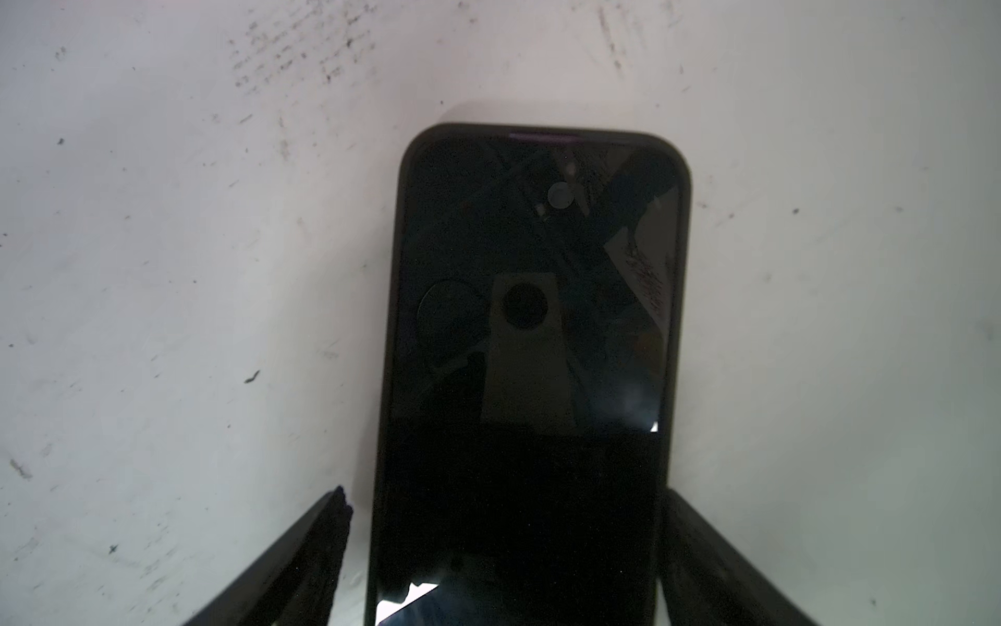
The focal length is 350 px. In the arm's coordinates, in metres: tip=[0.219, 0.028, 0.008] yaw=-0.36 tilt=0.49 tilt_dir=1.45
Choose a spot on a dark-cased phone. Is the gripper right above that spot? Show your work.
Dark-cased phone: at (536, 325)
Going straight down, the gripper lands at: (495, 508)
Offset right in the image ≈ 0.012 m
Offset up in the image ≈ 0.046 m
Image right, in the arm's axes = (cos(yaw), sin(yaw)) = (cos(-0.36), sin(-0.36)) = (0.936, -0.352)
Image up, in the arm's axes = (-sin(yaw), cos(yaw)) = (0.352, 0.936)
Move = offset right * image right + offset up * image up = 0.012 * (0.936, -0.352) + 0.046 * (0.352, 0.936) = (0.027, 0.039) m
Goal = tip + move = (0.219, 0.028) + (0.027, 0.039) = (0.246, 0.067) m
Length of the move = sqrt(0.027^2 + 0.039^2) = 0.047 m
Lined up (within 0.02 m)? 0.047 >= 0.02, so no
